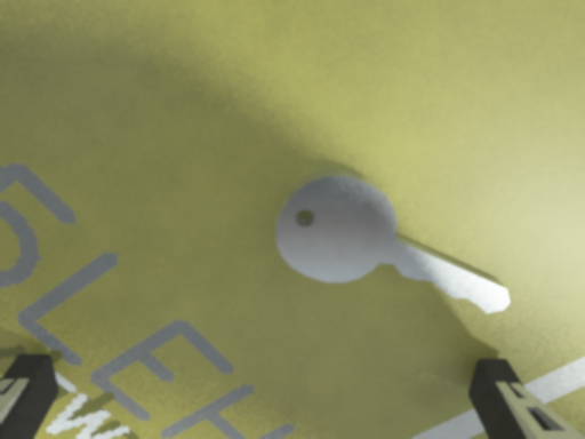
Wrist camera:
point x=457, y=214 depth - 100 millimetres
point x=45, y=189 depth - 95 millimetres
the key @ x=366, y=239 depth - 98 millimetres
point x=523, y=143 depth - 94 millimetres
point x=552, y=6 depth - 82 millimetres
point x=568, y=303 depth - 112 millimetres
